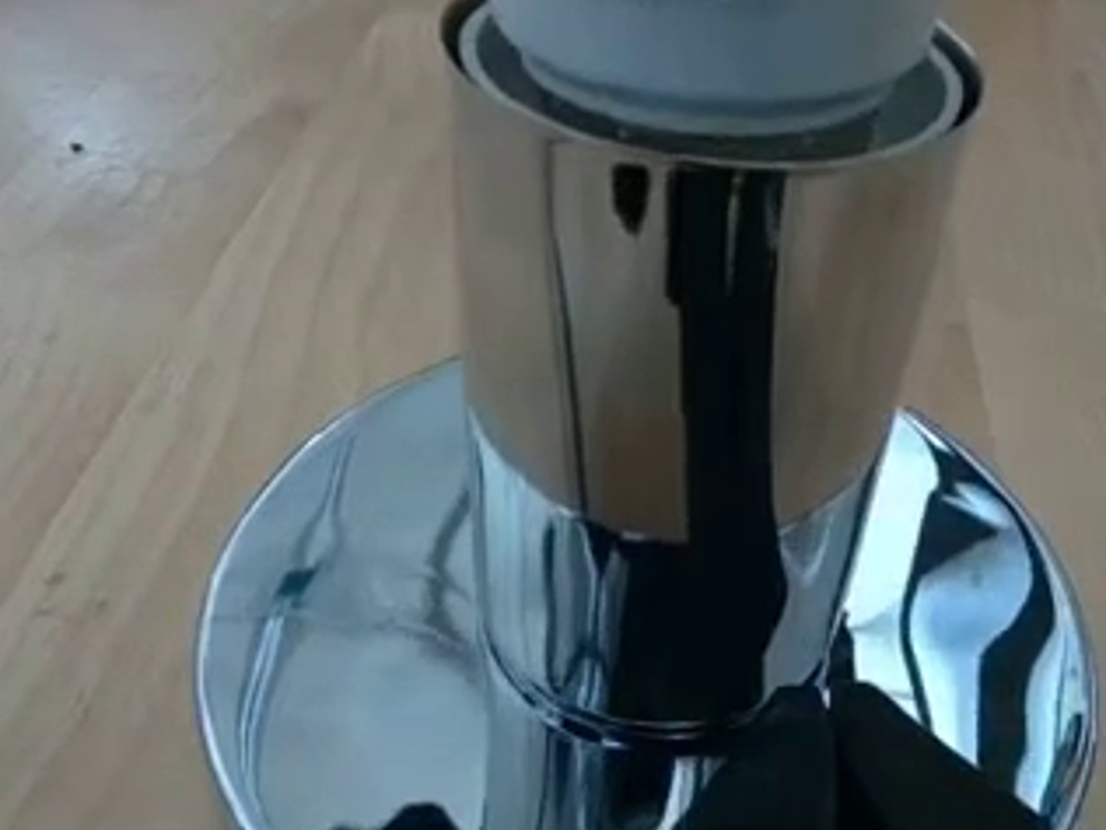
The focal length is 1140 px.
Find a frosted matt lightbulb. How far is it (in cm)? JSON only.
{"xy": [712, 19], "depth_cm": 6.4}
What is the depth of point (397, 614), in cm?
12.2
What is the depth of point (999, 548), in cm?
14.2
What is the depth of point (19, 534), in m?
0.14
